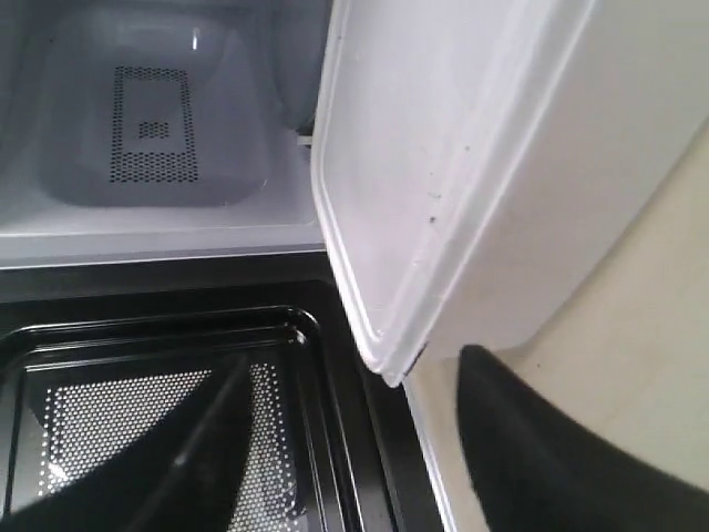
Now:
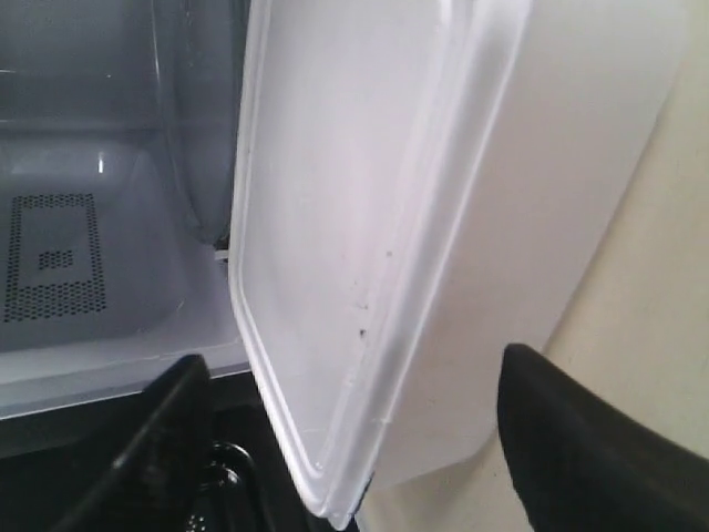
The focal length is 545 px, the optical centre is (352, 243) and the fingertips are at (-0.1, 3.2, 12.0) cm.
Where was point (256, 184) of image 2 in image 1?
[344, 72]
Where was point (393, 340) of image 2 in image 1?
[460, 229]
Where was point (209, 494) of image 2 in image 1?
[279, 349]
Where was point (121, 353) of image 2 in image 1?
[211, 220]
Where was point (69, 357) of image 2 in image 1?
[166, 219]
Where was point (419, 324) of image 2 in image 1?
[486, 216]
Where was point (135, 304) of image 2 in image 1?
[223, 179]
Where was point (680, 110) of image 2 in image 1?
out of view
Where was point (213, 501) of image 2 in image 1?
[282, 355]
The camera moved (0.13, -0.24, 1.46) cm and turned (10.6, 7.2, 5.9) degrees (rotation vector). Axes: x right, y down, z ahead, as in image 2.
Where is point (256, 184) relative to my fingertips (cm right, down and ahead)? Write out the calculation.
In image 1: (344, 72)
Lens distortion: small, but the point shifts too little to triangulate reliably
Depth ≈ 22.2 cm
Right of the camera = (x - centre x) * depth / focal length = (256 - 352) * 22.2 / 545 = -3.9 cm
Down from the camera = (y - centre y) * depth / focal length = (184 - 243) * 22.2 / 545 = -2.4 cm
From the fingertips = (right, down, depth) - fingertips = (-3.9, -2.4, 22.2) - (-0.1, 3.2, 12.0) = (-3.8, -5.6, 10.2) cm
Between the fingers? no
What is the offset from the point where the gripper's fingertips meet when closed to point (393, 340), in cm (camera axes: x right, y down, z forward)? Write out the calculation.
In image 1: (460, 229)
Lens distortion: small
Without the rotation = (460, 229) rotated by (-10.6, -7.2, -5.9) degrees = (394, 322)
Disparity in y = 322 - 340 = -18 px
Pixels from centre = 322 - 243 = 79 px
Depth = (focal length * move down - pixels from centre * move ahead) / disparity = (545 * (-0.24) - 79 * 1.46) / (-18) = (-130.8 - 115.34) / (-18) = -246.14 / (-18) = 13.7 cm
Right of the camera = (x - centre x) * depth / focal length = (393 - 352) * 13.7 / 545 = 1.0 cm
Down from the camera = (y - centre y) * depth / focal length = (340 - 243) * 13.7 / 545 = 2.4 cm
From the fingertips = (right, down, depth) - fingertips = (1.0, 2.4, 13.7) - (-0.1, 3.2, 12.0) = (1.1, -0.8, 1.7) cm
Between the fingers? no
